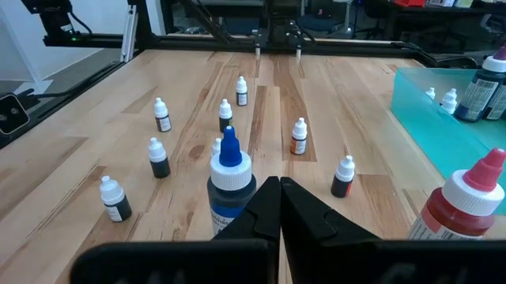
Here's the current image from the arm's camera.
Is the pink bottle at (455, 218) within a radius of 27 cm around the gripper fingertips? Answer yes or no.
yes
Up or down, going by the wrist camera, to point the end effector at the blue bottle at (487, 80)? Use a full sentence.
For pointing at the blue bottle at (487, 80), the required shift in the wrist image is up.
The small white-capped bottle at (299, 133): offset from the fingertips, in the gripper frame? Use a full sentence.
Using the gripper's own axes, the move from the fingertips to the small white-capped bottle at (299, 133) is 4.0 cm to the right, 4.4 cm down and 20.5 cm forward.
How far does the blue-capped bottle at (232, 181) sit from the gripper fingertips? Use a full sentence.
Measured from the fingertips, the blue-capped bottle at (232, 181) is 6.2 cm away.
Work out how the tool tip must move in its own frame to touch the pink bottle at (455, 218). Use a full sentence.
In the tool frame, the offset from the fingertips to the pink bottle at (455, 218) is 11.1 cm to the right, 4.2 cm down and 3.5 cm forward.
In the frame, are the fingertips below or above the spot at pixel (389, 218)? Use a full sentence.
In the frame, the fingertips are above the spot at pixel (389, 218).
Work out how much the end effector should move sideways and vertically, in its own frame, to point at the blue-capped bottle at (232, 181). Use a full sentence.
To line the gripper up with the blue-capped bottle at (232, 181) in its own frame, it should move 2.6 cm to the left and 2.5 cm down.
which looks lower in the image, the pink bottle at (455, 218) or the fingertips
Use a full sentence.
The pink bottle at (455, 218) is lower in the image.
